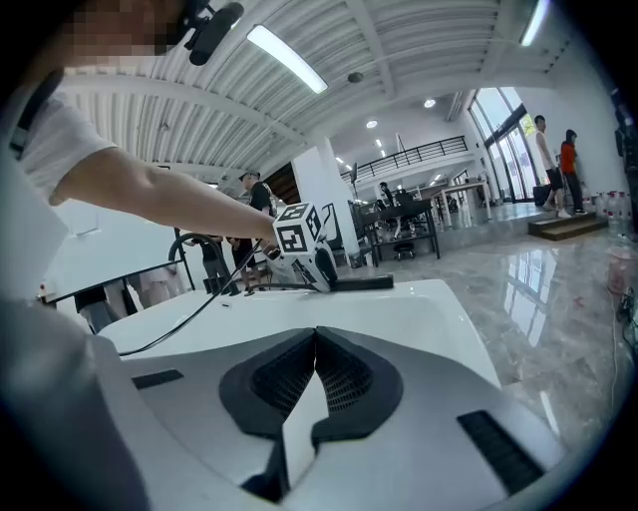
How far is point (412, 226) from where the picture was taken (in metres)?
2.066

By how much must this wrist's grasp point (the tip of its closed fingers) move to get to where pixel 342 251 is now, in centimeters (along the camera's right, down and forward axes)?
(53.7, -5.9, 298.2)

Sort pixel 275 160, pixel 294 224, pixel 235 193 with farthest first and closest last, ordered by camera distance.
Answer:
pixel 235 193
pixel 275 160
pixel 294 224

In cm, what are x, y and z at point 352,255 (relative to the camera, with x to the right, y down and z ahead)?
(63.7, 6.6, 265.2)

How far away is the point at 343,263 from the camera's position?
9.894 feet

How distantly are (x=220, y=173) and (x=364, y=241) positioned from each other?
11.863 feet

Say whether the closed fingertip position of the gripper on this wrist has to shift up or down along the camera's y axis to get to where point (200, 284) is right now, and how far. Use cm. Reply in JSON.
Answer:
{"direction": "down", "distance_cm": 84.2}

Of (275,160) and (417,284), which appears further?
(275,160)

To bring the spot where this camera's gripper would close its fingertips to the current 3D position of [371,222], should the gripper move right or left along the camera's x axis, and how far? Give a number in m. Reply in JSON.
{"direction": "right", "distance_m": 0.858}

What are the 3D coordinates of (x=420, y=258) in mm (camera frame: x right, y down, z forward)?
(1619, 121, 2088)

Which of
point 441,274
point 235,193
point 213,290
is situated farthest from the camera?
point 235,193

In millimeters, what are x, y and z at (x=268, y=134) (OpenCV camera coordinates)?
(-952, -2315, 2464)

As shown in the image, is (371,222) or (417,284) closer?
(417,284)

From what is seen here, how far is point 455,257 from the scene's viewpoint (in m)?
1.653

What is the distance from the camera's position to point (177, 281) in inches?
90.86

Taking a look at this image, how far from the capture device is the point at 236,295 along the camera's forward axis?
56.5 centimetres

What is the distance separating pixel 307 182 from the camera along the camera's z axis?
345.7 cm

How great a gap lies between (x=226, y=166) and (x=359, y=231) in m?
3.532

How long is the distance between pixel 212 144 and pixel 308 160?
7.258ft

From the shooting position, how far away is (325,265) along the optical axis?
1.158 ft

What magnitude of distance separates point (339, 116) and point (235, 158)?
93.96 inches

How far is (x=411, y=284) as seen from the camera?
0.291 meters

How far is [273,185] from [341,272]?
11.541ft

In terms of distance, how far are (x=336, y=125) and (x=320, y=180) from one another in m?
1.395

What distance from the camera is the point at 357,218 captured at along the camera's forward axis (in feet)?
11.820

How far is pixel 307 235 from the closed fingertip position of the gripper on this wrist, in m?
0.155

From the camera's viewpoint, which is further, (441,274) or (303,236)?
(441,274)
